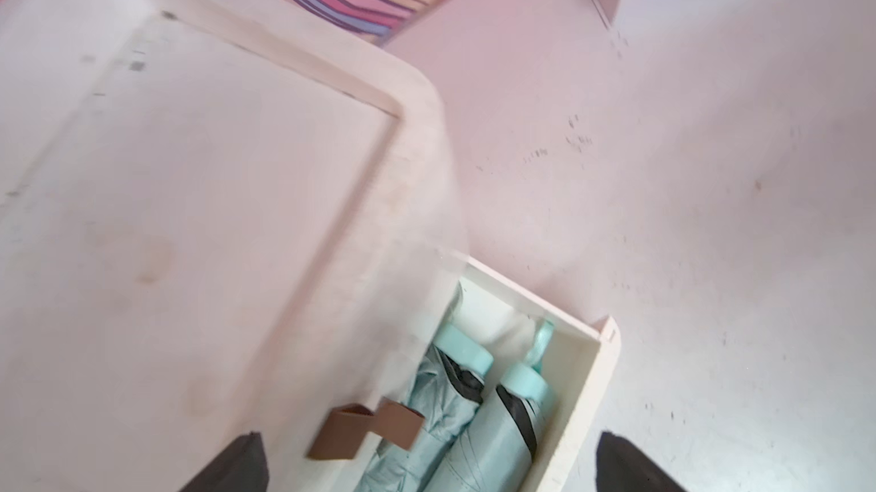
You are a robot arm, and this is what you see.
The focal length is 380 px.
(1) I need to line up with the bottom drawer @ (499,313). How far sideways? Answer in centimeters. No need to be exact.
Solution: 7 centimeters to the right, roughly.
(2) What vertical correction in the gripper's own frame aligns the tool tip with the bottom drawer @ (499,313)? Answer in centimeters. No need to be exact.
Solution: It's 13 centimeters down in the gripper's frame.
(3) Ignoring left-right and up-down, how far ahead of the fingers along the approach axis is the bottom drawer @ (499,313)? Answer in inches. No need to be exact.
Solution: 9 inches from the fingertips.
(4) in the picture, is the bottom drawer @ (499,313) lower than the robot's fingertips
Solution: No.
